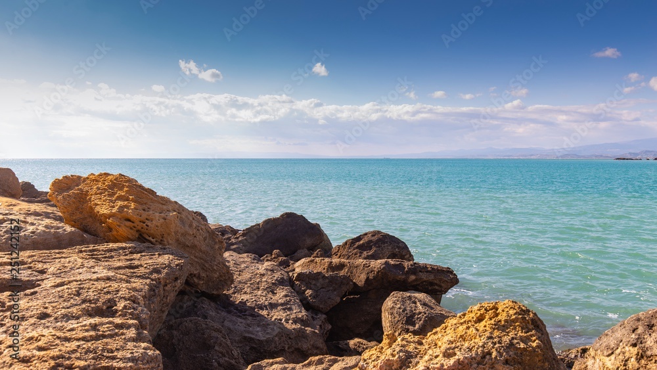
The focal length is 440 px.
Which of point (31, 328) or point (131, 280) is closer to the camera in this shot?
point (31, 328)

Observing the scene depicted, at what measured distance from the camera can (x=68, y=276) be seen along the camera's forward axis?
4.00 m

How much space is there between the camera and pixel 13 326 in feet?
10.1

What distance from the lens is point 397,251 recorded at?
9070mm

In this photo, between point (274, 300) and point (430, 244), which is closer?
point (274, 300)

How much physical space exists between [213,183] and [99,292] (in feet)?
148

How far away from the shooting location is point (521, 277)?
36.0ft

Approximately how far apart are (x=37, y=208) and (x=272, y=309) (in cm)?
461

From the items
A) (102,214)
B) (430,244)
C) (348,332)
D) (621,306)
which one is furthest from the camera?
(430,244)

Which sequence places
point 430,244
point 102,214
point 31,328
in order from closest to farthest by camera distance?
1. point 31,328
2. point 102,214
3. point 430,244

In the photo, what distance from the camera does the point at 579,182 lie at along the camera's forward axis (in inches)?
1882

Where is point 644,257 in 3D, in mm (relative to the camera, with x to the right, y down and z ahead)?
(9132, 2109, 12680)

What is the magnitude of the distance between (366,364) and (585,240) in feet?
48.5

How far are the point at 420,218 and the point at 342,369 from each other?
1736cm

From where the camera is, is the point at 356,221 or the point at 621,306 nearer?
the point at 621,306

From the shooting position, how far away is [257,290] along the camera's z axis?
641 cm

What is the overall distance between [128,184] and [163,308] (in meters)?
2.13

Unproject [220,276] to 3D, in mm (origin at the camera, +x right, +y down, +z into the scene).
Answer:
(-1443, 1219, 5852)

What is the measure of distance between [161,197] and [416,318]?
3.66m

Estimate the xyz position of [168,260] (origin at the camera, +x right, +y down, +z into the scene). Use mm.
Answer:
(-1715, 810, 4699)

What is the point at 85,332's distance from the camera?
311 centimetres

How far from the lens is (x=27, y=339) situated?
116 inches

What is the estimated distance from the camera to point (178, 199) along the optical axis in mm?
31125
